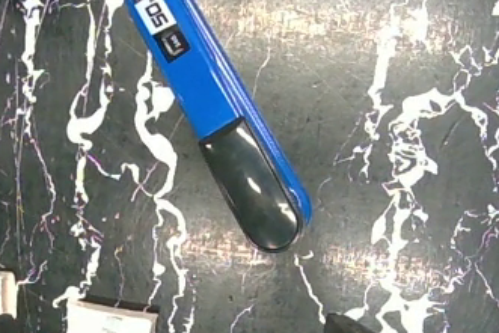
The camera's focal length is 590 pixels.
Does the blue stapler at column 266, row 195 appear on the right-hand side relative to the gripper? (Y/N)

Y

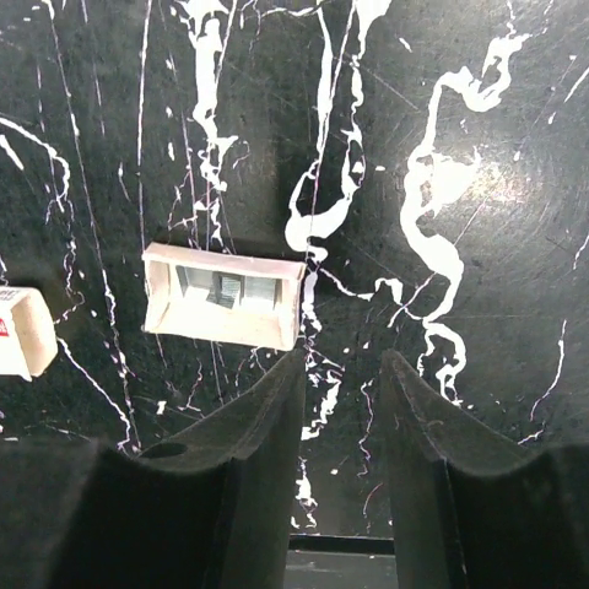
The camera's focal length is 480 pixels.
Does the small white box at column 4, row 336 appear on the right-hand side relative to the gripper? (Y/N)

N

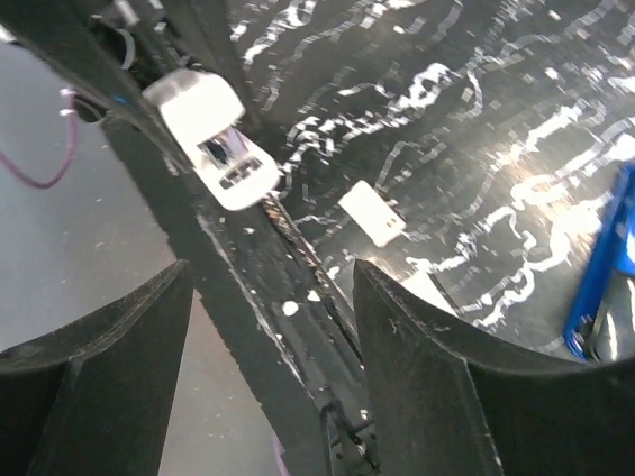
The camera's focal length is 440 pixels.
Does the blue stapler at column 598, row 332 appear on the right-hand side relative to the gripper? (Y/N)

Y

